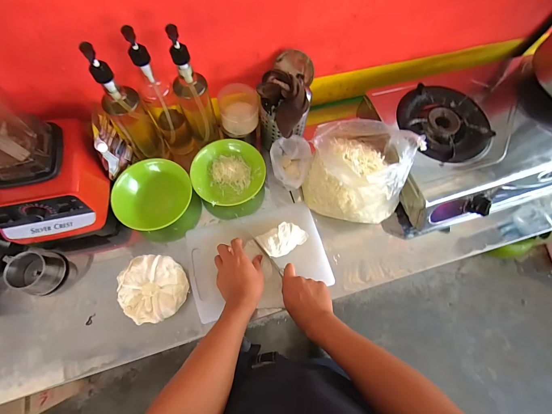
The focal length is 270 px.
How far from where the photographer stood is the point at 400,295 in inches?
53.66

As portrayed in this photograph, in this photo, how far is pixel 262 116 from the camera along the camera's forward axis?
2.105ft

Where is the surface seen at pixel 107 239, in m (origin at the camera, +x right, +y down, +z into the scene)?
(-0.400, 0.077, 0.652)

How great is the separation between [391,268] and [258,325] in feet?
2.77

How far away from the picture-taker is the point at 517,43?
0.79 meters

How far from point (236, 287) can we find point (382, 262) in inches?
14.06

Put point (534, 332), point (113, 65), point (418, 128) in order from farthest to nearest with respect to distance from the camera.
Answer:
1. point (534, 332)
2. point (418, 128)
3. point (113, 65)

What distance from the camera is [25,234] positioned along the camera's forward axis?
0.54 m

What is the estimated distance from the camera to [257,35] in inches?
21.93

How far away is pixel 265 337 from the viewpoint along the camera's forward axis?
4.215 ft

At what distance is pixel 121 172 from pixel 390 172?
23.70 inches

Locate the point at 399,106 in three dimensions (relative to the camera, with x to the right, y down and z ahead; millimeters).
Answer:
(300, -245, 667)

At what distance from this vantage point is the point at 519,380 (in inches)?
48.39

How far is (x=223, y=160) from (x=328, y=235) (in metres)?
0.32

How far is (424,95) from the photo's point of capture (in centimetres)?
67.3

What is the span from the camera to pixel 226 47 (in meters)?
0.56

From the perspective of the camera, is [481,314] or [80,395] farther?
[481,314]

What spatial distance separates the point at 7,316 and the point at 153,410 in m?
0.49

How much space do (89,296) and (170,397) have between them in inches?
14.51

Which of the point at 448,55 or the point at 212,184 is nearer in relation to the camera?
the point at 212,184

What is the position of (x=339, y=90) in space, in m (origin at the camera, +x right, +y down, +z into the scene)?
(0.180, -0.327, 0.770)

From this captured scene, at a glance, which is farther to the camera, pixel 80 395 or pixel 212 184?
pixel 80 395

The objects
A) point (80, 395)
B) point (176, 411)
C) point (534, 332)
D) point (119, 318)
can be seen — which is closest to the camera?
point (176, 411)
